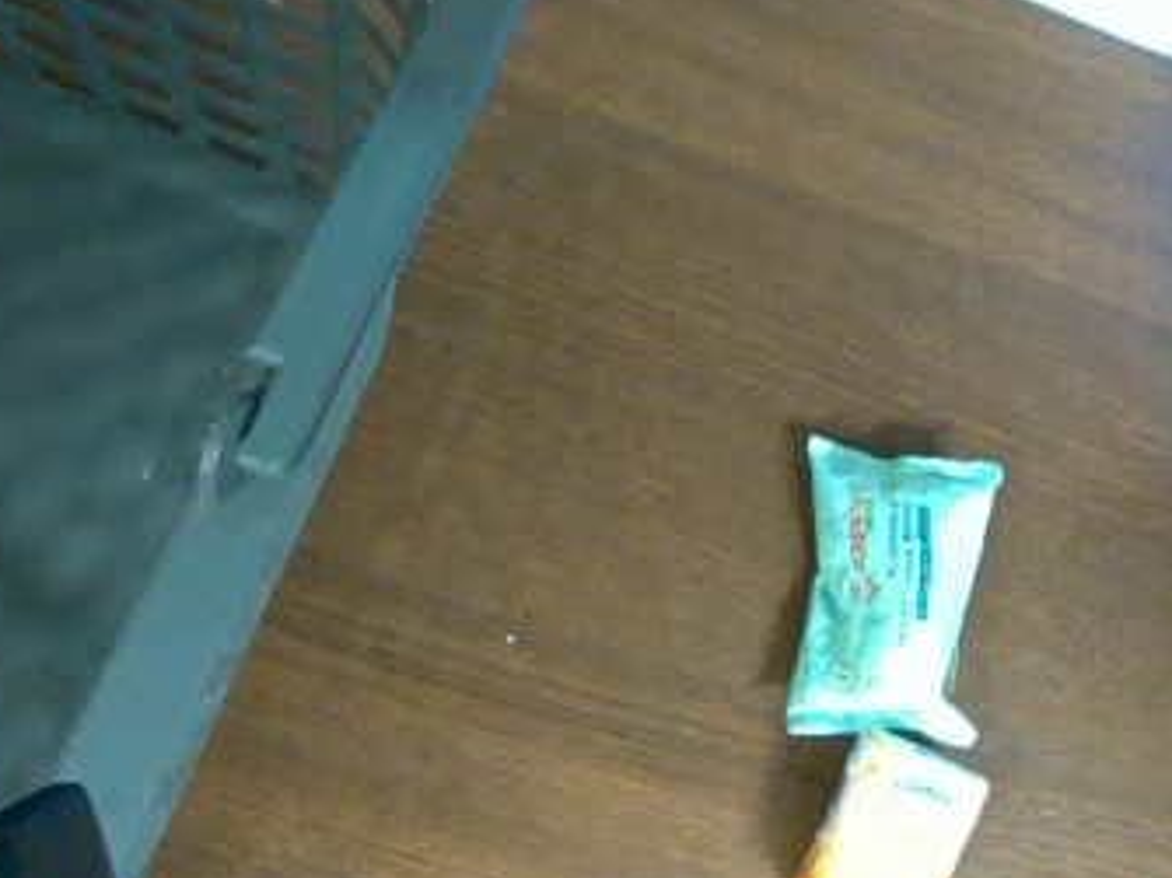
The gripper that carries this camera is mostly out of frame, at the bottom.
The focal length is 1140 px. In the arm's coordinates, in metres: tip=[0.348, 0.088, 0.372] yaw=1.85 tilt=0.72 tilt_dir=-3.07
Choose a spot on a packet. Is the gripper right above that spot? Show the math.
Packet: pixel (904, 508)
Spot straight below the gripper: (505, 750)
Error right in the image ~ 0.165 m
Error up in the image ~ 0.103 m
Image right, in the arm's axes = (cos(yaw), sin(yaw)) = (cos(1.85), sin(1.85)) = (-0.276, 0.961)
Image up, in the arm's axes = (-sin(yaw), cos(yaw)) = (-0.961, -0.276)
Move = error right * image right + error up * image up = 0.165 * (-0.276, 0.961) + 0.103 * (-0.961, -0.276) = (-0.145, 0.130) m
Goal = tip + move = (0.348, 0.088) + (-0.145, 0.130) = (0.203, 0.218) m
Length of the move = sqrt((-0.145)**2 + 0.130**2) = 0.195 m
Lined up (within 0.02 m)? 0.195 >= 0.02, so no
